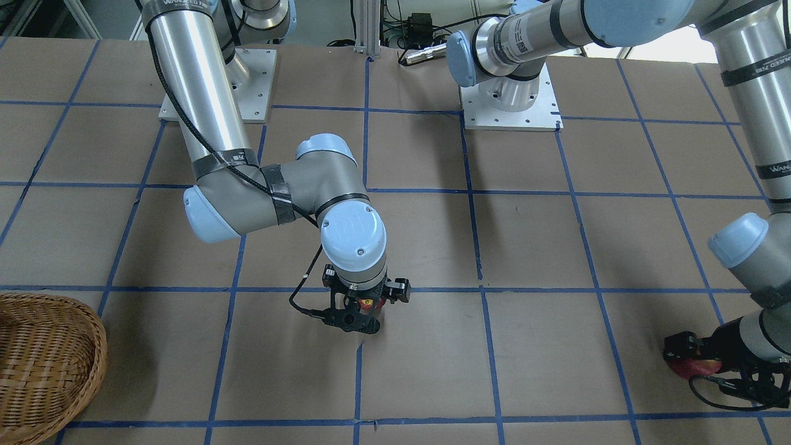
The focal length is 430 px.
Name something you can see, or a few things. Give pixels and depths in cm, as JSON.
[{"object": "aluminium frame post", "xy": [368, 15], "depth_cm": 109.4}, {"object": "black power adapter", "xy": [418, 28], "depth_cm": 222.7}]
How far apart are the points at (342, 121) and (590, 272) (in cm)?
66.8
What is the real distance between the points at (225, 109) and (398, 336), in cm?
49.5
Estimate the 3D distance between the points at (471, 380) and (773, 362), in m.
0.44
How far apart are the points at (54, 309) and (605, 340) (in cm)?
100.1
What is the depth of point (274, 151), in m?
1.01
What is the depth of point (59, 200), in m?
0.92
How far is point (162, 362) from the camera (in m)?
0.77
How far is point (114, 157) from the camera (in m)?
0.98
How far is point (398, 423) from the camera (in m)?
0.74
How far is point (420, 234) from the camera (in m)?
0.92
